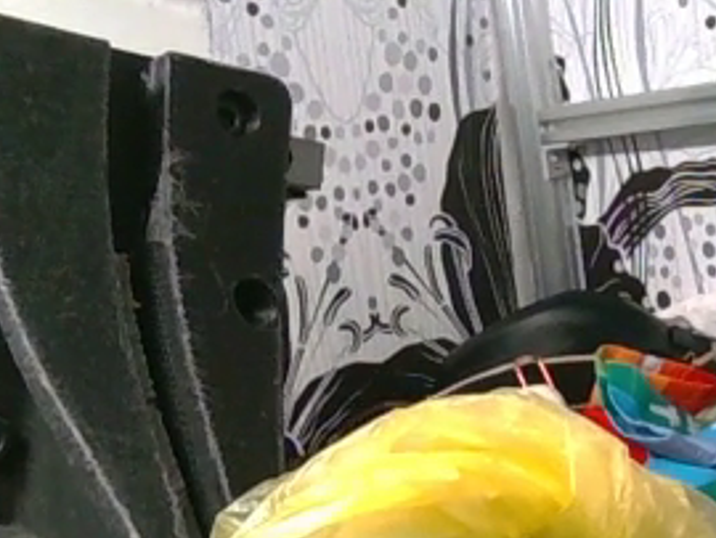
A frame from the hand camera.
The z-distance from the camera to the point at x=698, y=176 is 80 centimetres.
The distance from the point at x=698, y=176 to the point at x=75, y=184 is 72 centimetres.
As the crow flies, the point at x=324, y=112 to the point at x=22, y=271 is 68 centimetres.
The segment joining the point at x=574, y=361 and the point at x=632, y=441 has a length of 10 centimetres.
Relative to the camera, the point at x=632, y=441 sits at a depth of 64 centimetres.
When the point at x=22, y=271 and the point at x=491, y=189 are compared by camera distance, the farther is the point at x=491, y=189.
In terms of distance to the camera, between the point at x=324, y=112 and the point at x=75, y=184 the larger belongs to the point at x=324, y=112.
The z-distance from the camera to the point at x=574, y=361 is 72 centimetres.
